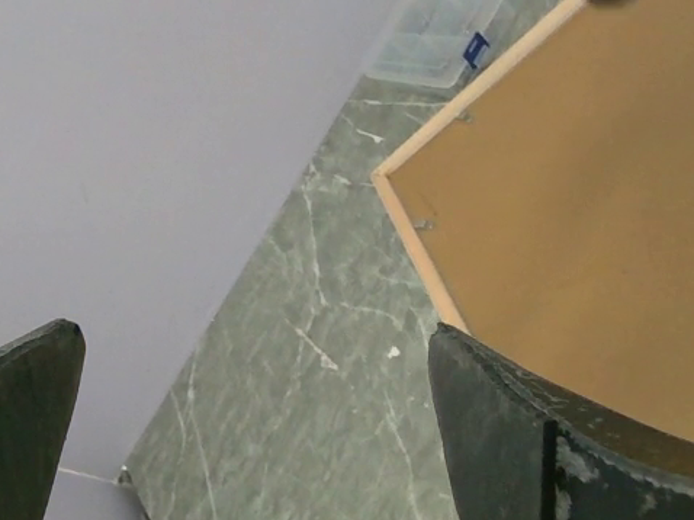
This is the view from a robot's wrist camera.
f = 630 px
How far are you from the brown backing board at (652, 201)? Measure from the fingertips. roughly 40.4 cm
